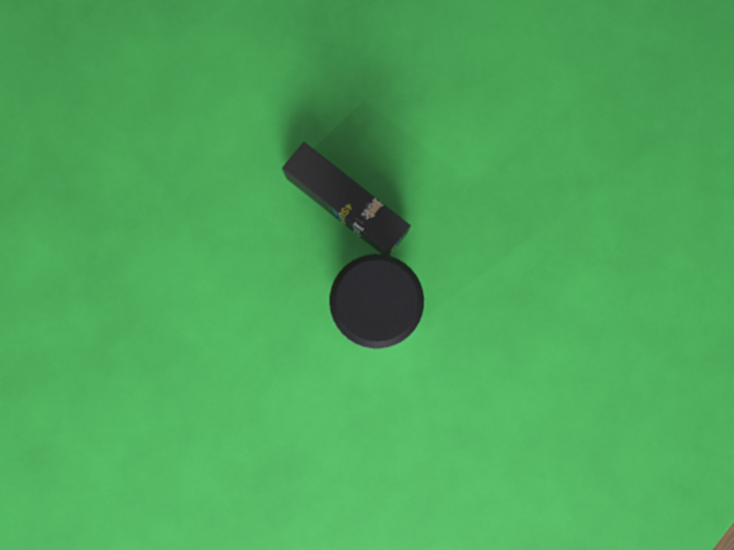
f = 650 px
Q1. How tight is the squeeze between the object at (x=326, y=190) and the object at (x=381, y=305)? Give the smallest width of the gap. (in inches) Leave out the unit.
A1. 0.6

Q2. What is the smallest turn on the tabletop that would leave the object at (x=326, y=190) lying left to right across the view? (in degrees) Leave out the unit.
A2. 39

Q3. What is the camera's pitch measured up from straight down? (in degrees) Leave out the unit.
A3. 6

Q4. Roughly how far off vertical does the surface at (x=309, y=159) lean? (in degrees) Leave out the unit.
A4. 90

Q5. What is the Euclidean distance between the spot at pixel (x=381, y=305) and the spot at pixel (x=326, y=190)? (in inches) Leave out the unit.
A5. 5.4

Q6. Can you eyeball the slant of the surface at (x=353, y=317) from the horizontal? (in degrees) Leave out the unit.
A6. 0

